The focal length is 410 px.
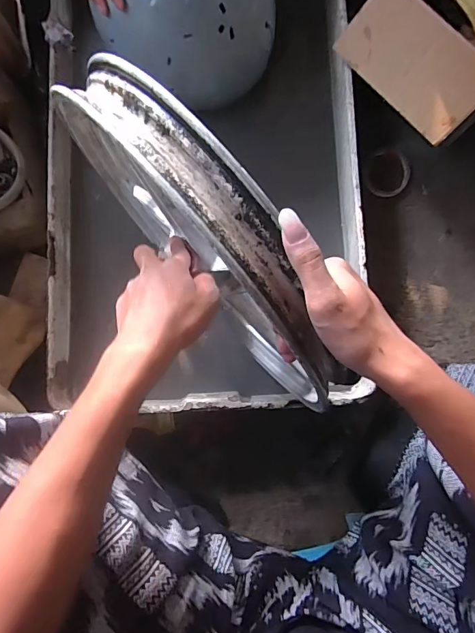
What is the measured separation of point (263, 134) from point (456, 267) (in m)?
0.474

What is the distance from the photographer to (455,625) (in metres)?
0.355

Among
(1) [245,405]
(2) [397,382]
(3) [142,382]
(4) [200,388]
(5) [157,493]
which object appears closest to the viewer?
(2) [397,382]

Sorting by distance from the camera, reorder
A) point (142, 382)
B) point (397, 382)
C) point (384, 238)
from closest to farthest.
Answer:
point (397, 382)
point (142, 382)
point (384, 238)

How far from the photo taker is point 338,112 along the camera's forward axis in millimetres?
664

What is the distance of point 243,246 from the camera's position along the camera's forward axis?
0.292m

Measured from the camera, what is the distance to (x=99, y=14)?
1.830 ft

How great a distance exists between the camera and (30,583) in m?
0.260

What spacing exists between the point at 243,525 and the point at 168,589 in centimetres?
32.5

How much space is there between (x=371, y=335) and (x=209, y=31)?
0.502 m

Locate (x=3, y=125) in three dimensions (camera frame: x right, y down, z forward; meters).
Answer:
(-0.379, -0.310, 0.659)

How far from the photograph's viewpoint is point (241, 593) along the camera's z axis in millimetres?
440

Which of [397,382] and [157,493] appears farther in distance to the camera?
[157,493]

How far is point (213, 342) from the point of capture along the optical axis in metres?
0.661

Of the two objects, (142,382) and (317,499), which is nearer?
(142,382)

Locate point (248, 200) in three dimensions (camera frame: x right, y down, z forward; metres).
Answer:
(0.008, -0.081, 0.282)

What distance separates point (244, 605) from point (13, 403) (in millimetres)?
397

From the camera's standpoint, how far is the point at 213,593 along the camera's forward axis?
1.359 feet

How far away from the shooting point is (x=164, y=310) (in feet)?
1.111

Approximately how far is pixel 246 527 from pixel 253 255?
21.77 inches

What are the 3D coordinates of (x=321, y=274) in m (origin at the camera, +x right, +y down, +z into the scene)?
(0.057, -0.028, 0.275)

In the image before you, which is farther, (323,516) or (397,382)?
(323,516)

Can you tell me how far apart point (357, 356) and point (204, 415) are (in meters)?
0.482
